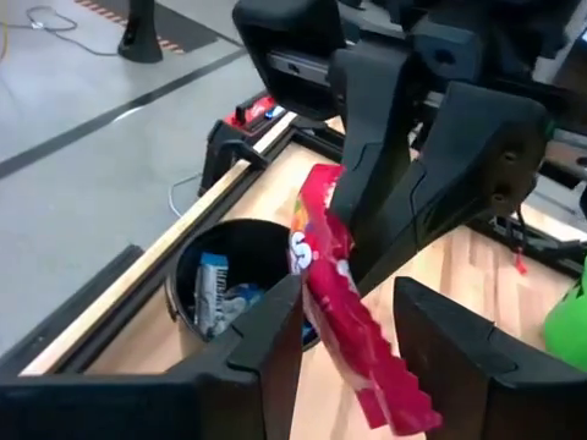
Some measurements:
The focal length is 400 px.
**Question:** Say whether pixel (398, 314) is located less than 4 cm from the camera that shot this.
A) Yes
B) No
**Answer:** B) No

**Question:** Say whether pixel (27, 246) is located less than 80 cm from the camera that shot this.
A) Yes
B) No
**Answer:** B) No

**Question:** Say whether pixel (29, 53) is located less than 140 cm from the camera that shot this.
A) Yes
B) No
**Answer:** B) No

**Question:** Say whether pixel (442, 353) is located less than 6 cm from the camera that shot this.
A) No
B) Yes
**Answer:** A) No

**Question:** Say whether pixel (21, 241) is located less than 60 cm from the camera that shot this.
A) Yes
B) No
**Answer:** B) No

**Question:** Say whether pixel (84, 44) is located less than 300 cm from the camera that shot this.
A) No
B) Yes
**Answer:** B) Yes

